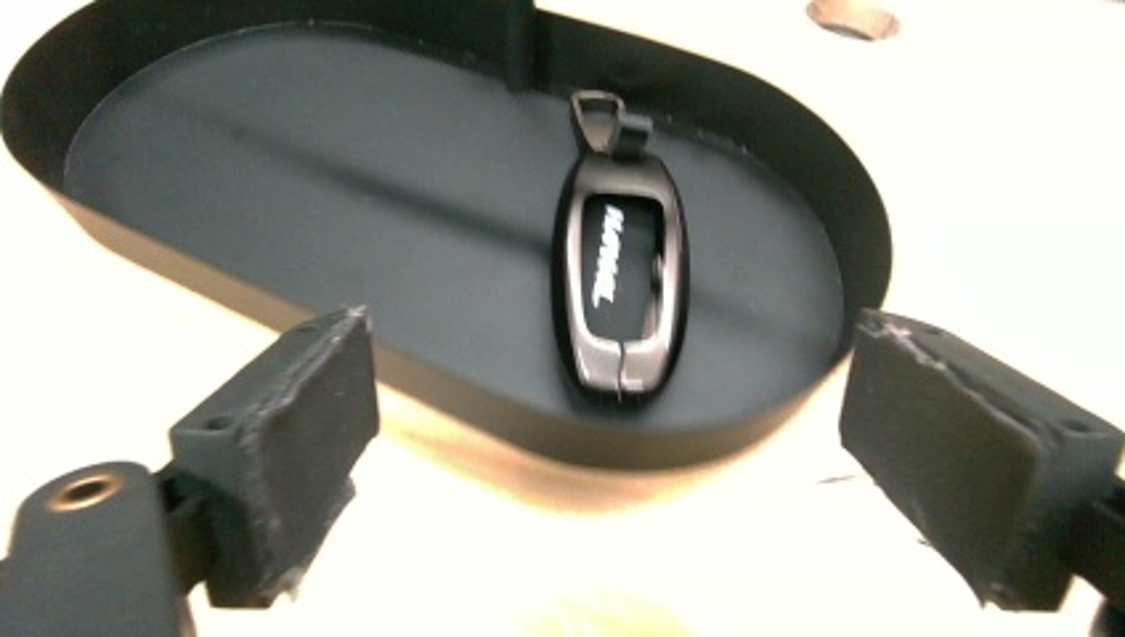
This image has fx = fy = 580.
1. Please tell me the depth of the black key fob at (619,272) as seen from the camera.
Depth: 17.1 cm.
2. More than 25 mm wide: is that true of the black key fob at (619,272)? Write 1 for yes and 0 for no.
1
